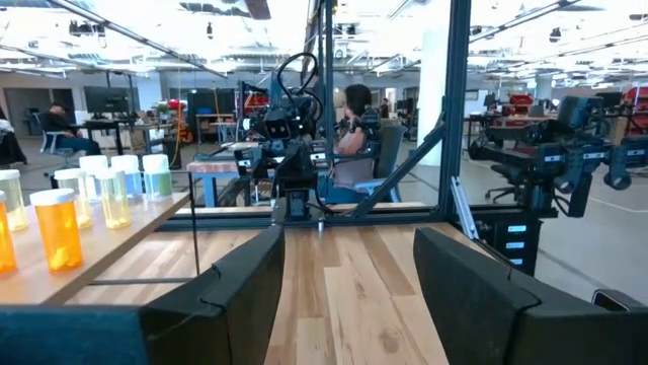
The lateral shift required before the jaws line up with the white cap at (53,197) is 21.8 cm left.
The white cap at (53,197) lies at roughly 24.6 cm from the camera.
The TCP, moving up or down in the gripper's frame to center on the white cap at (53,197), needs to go 3.7 cm down.
